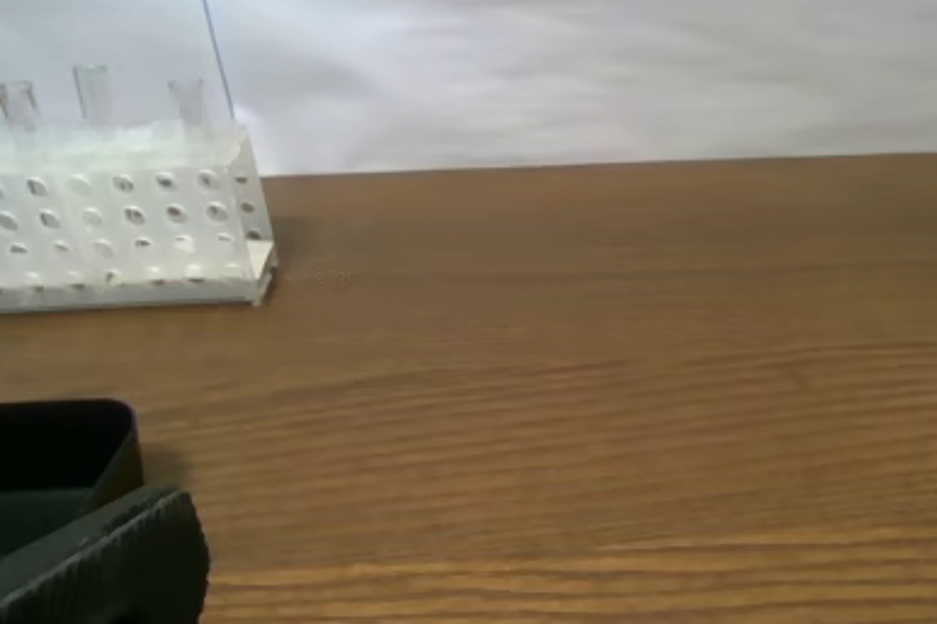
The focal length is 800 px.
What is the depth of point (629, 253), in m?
0.51
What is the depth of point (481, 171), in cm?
61.7
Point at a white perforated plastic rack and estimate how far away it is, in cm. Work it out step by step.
Location: (57, 219)
Edge pixels: (69, 126), (78, 308)
Apparent size = sqrt((78 - 69)^2 + (308 - 126)^2) = 182 px
Real size ≈ 10.1 cm
Depth = focal length * real size / apparent size = 800 * 10.1 / 182 = 44.4 cm
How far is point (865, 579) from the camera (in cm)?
29.8
